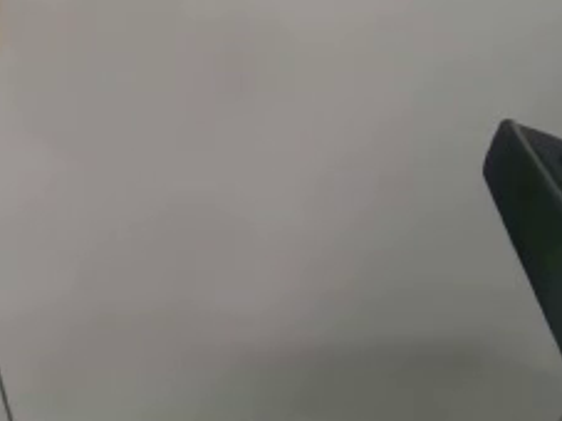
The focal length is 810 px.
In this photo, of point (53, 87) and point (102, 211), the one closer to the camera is point (53, 87).
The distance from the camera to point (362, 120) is 0.38 meters.
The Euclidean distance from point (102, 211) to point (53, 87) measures 0.08 meters.
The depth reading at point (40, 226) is 0.41 meters.
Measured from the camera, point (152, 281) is 0.45 meters away.
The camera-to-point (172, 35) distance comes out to 0.33 meters.
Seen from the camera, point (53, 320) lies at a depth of 0.47 meters.
